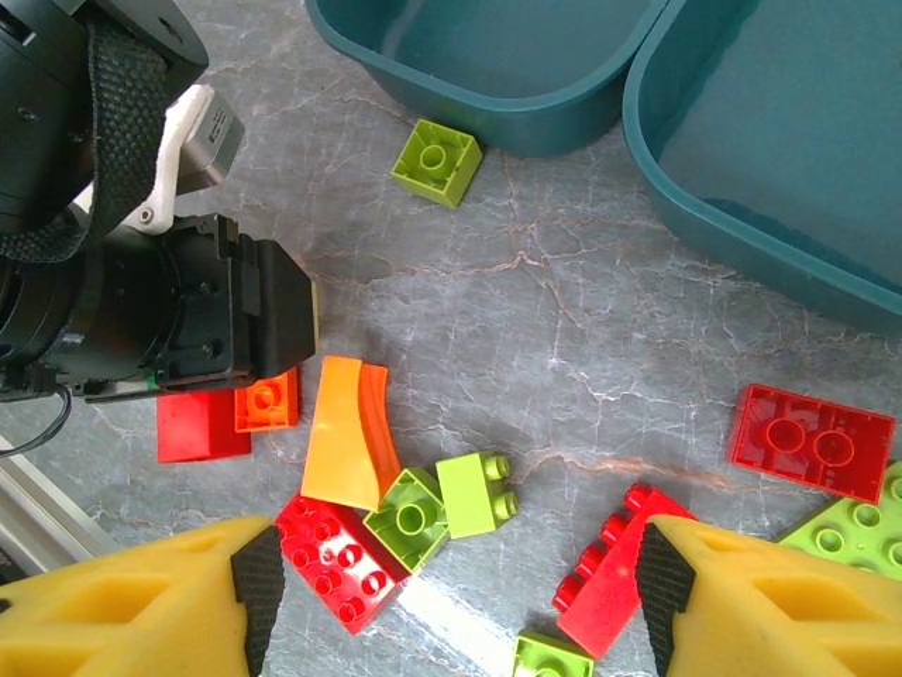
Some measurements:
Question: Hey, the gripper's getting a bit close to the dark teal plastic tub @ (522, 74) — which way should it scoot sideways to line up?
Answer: Right

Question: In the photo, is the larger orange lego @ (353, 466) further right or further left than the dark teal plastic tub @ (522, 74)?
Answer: Left

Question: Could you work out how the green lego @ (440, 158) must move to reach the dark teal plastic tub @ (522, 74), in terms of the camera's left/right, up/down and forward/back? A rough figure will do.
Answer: Right: 2 inches, up: 2 inches, forward: 0 inches

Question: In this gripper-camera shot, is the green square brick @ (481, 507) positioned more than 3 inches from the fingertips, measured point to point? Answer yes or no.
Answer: Yes

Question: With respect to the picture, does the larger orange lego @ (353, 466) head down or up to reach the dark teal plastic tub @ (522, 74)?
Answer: Up

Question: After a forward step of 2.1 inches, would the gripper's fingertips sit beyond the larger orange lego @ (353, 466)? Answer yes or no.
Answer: No

